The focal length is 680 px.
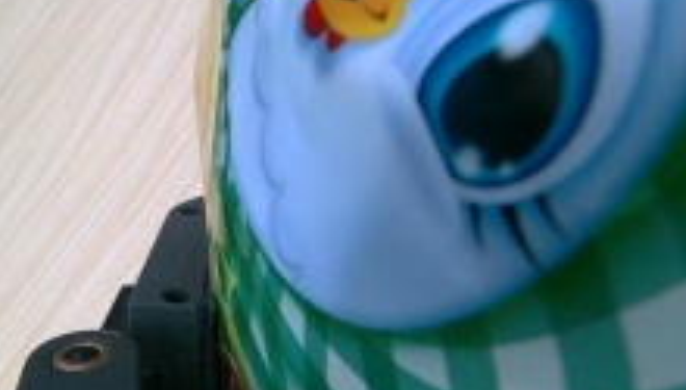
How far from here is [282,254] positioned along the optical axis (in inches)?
2.78

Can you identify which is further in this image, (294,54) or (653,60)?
(294,54)

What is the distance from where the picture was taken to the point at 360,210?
0.06 metres

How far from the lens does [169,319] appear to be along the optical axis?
3.45 inches

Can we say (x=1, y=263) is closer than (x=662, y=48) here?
No

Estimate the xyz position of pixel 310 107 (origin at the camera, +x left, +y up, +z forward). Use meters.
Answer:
(0.003, 0.008, 0.066)

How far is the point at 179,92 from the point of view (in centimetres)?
27.8

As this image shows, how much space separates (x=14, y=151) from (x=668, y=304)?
0.33m

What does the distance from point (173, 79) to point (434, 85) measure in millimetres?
246

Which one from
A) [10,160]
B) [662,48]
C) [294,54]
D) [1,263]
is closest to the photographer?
[662,48]

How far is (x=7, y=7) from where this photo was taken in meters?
0.40

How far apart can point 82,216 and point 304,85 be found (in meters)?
0.23

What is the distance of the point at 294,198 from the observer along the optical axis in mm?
68

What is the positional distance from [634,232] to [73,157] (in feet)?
0.93

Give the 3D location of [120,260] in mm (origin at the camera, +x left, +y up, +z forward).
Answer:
(84, -25, 250)

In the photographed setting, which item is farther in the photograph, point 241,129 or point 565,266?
point 241,129

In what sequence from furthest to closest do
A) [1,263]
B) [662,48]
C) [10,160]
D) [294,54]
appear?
[10,160], [1,263], [294,54], [662,48]

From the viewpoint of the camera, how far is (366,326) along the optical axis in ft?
0.21

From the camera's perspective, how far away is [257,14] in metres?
0.07

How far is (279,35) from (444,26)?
20mm

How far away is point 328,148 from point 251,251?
0.02 metres

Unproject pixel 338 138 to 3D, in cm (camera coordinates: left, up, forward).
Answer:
(0.1, 0.5, 6.3)

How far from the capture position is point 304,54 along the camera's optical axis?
0.07 m
